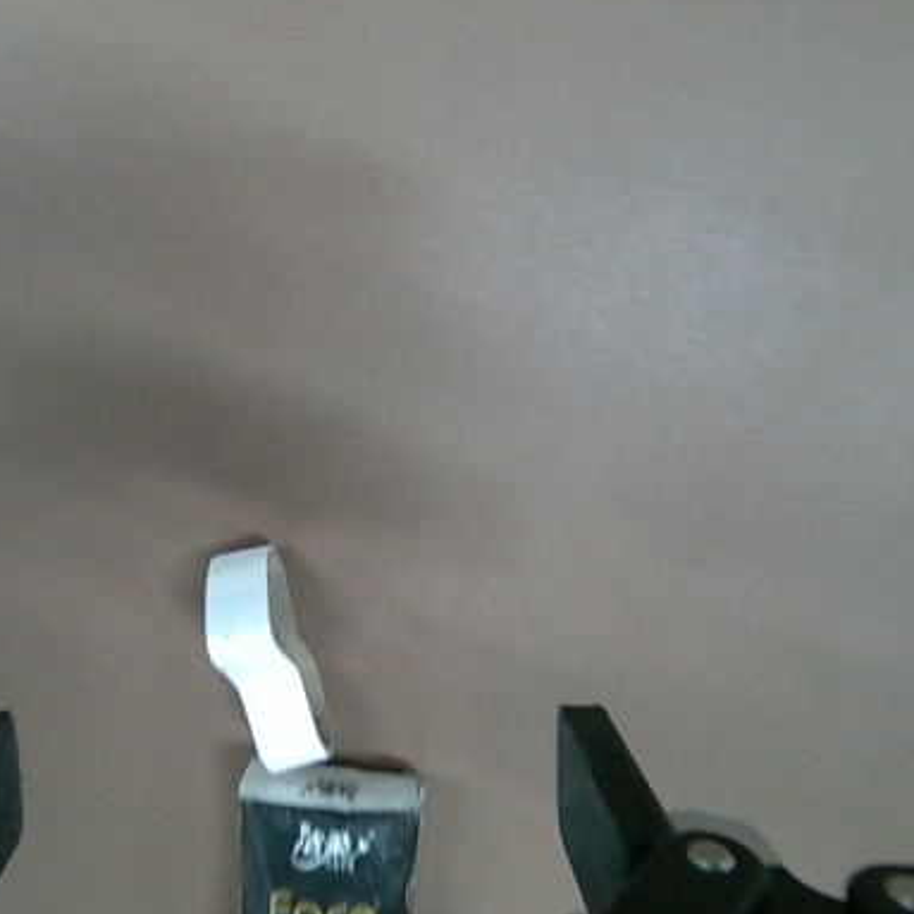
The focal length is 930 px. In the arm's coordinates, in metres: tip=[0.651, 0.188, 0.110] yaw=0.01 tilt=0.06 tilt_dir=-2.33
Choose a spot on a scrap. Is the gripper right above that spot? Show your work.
Scrap: pixel (261, 655)
Spot straight below the gripper: (325, 533)
Gap right in the image: about -0.016 m
Gap up in the image: about -0.026 m
Image right, in the arm's axes = (cos(yaw), sin(yaw)) = (cos(0.01), sin(0.01)) = (1.000, 0.010)
Image up, in the arm's axes = (-sin(yaw), cos(yaw)) = (-0.010, 1.000)
Move = gap right * image right + gap up * image up = -0.016 * (1.000, 0.010) + (-0.026) * (-0.010, 1.000) = (-0.016, -0.026) m
New position = tip + move = (0.651, 0.188) + (-0.016, -0.026) = (0.635, 0.162) m
Length of the move = sqrt((-0.016)^2 + (-0.026)^2) = 0.031 m
Lined up (within 0.02 m)? 0.031 >= 0.02, so no
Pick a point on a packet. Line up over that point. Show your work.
Packet: pixel (328, 865)
Spot straight below the gripper: (325, 533)
Gap right in the image: about 0.001 m
Gap up in the image: about -0.090 m
Image right, in the arm's axes = (cos(yaw), sin(yaw)) = (cos(0.01), sin(0.01)) = (1.000, 0.010)
Image up, in the arm's axes = (-sin(yaw), cos(yaw)) = (-0.010, 1.000)
Move = gap right * image right + gap up * image up = 0.001 * (1.000, 0.010) + (-0.090) * (-0.010, 1.000) = (0.002, -0.090) m
New position = tip + move = (0.651, 0.188) + (0.002, -0.090) = (0.653, 0.098) m
Length of the move = sqrt(0.002^2 + (-0.090)^2) = 0.090 m
Lined up before the move (within 0.02 m)? 0.090 >= 0.02, so no
